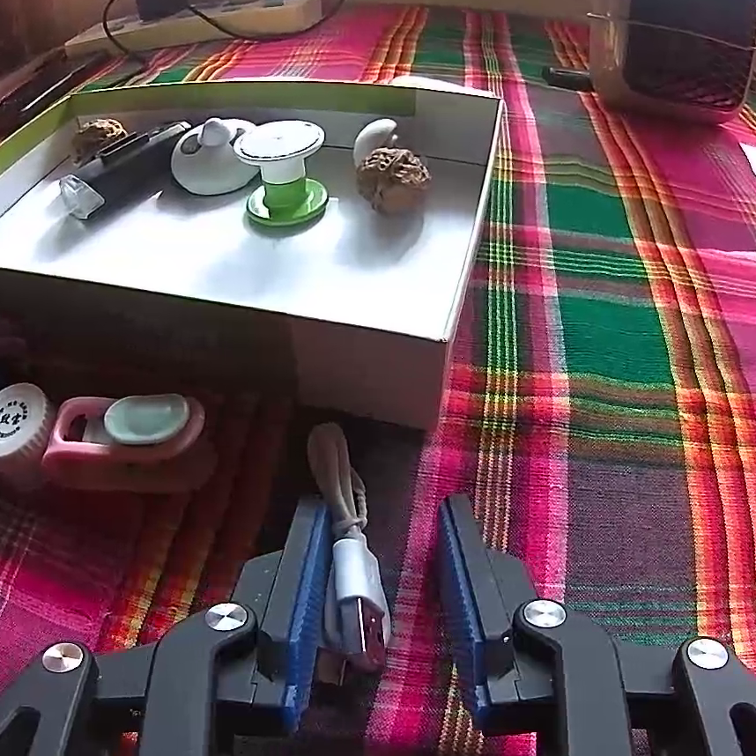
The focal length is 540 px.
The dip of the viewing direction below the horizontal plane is 51°.
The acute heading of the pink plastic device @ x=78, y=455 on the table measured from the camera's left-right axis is 2°.
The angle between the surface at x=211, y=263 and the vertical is 89°.
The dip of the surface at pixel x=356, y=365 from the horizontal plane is 88°.
